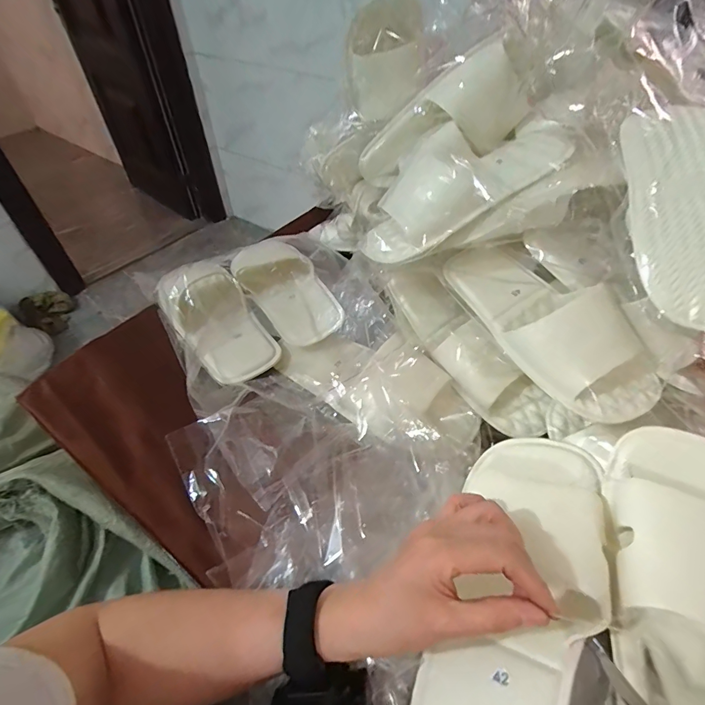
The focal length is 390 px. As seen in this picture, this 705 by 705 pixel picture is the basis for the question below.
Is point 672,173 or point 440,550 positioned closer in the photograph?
point 440,550

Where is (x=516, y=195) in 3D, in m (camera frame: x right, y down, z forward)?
(0.165, -0.159, 0.396)

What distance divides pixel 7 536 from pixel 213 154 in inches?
79.23

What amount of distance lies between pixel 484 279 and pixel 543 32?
27.0 cm

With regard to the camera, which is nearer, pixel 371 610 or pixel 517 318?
pixel 371 610

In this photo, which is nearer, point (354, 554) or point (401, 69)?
point (354, 554)

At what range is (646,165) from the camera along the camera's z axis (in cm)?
35.0

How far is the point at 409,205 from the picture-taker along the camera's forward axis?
15.82 inches

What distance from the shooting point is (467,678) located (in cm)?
28.0

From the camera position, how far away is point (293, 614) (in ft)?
0.903

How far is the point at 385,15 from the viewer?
0.469 meters

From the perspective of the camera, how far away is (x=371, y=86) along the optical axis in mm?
512

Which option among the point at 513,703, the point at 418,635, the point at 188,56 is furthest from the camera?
the point at 188,56

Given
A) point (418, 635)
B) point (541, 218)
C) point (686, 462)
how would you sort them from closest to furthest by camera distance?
1. point (418, 635)
2. point (686, 462)
3. point (541, 218)

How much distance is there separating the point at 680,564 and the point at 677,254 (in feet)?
0.768

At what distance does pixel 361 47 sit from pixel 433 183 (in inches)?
9.56

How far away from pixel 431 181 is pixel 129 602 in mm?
446

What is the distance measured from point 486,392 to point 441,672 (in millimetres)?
253

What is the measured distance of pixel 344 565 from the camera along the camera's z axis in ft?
1.084

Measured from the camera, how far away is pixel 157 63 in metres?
1.904

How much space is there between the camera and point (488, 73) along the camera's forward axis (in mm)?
447

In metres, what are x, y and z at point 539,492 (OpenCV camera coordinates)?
(0.153, 0.115, 0.323)

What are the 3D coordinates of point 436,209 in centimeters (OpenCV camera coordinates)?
(8.4, -14.3, 39.3)
